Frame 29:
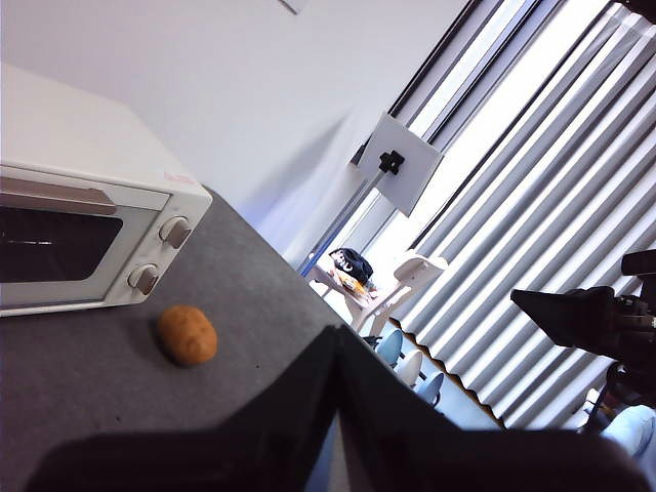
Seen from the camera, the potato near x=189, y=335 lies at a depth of 578 mm.
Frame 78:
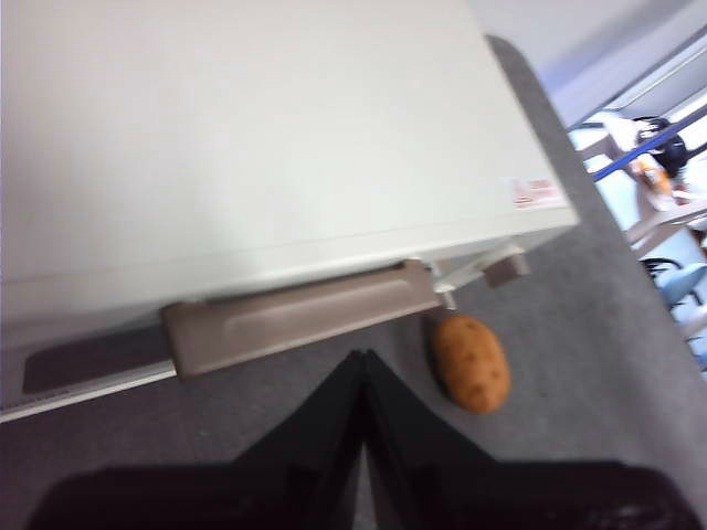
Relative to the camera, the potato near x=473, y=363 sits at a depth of 450 mm.
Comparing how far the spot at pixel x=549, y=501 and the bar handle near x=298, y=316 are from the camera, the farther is the bar handle near x=298, y=316.
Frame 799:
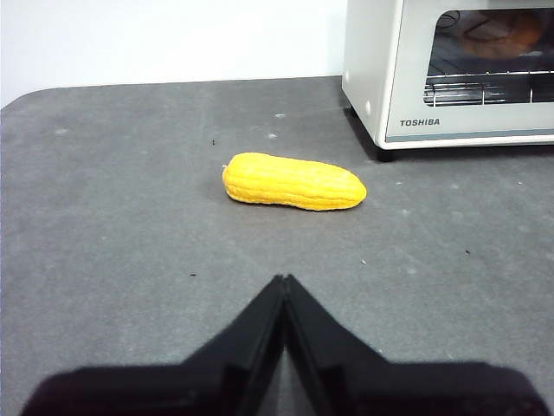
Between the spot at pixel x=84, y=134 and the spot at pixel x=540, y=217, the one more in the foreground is the spot at pixel x=540, y=217.
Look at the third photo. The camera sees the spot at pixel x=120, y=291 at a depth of 287 mm.
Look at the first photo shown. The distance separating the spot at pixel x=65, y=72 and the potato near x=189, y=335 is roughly 490 mm.
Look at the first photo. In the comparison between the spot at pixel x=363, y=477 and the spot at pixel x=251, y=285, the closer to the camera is the spot at pixel x=363, y=477.
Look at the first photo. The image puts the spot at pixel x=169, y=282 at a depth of 747 mm.
